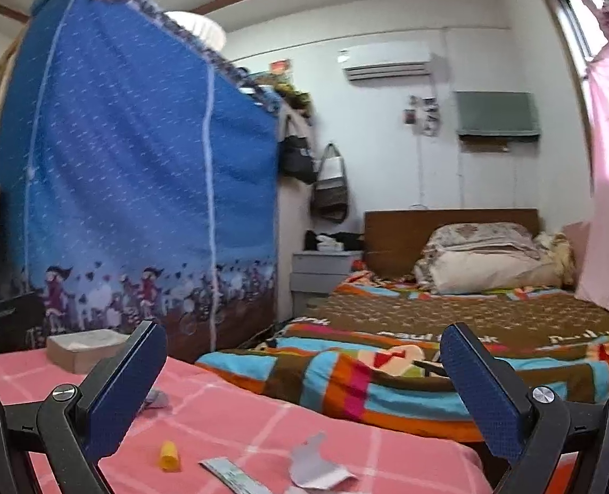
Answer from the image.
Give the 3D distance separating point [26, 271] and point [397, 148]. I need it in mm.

About 2547 millimeters

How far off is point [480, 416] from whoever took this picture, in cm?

About 8.2 centimeters

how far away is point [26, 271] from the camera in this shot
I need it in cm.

About 62.3 centimeters

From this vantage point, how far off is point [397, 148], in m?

About 2.506 meters

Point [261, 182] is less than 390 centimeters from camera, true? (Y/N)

Y

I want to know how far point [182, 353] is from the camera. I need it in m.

About 1.143 meters

